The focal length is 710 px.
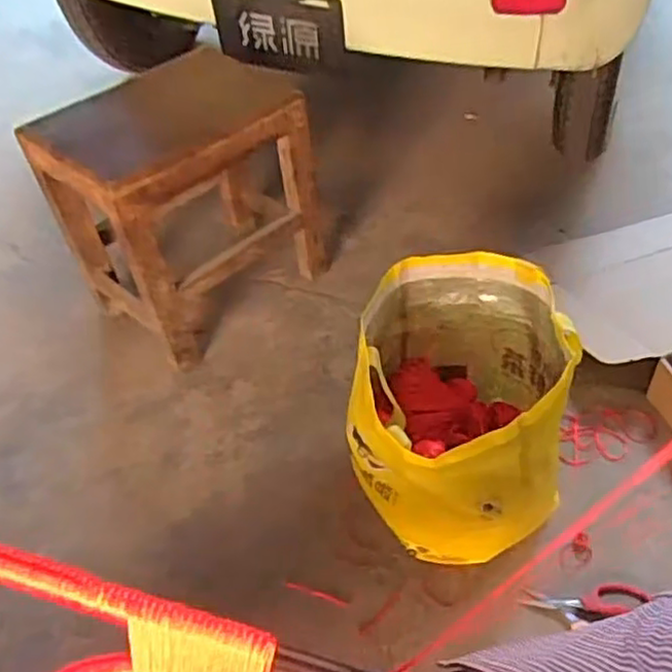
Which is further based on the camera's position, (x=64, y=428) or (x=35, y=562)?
(x=64, y=428)

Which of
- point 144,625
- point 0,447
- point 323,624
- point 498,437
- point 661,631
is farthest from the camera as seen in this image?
point 0,447

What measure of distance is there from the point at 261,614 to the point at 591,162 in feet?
3.133

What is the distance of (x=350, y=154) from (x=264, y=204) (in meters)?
0.282

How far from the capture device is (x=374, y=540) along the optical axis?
0.813 metres

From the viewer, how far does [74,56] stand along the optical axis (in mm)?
1743

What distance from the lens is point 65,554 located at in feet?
2.715

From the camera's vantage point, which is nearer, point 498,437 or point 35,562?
point 35,562

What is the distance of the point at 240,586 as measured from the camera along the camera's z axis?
786mm

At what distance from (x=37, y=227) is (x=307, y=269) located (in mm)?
448

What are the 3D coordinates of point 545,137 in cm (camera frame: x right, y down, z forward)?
(43.6, -40.0, 144.0)

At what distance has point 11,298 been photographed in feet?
3.811

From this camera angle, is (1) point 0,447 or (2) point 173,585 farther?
(1) point 0,447

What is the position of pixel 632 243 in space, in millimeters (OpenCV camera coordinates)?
(491, -150, 1120)

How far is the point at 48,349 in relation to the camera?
1061 mm

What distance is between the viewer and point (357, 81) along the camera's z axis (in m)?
1.211

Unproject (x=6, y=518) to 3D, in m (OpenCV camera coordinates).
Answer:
(-0.365, 0.215, 0.878)

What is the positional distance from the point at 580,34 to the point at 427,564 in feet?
2.368

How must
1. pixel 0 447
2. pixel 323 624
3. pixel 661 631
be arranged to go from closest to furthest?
pixel 661 631 < pixel 323 624 < pixel 0 447

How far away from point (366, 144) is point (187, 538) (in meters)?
0.805

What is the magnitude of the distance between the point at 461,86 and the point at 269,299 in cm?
53.0

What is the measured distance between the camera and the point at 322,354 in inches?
40.20

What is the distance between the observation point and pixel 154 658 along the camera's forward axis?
0.381 meters
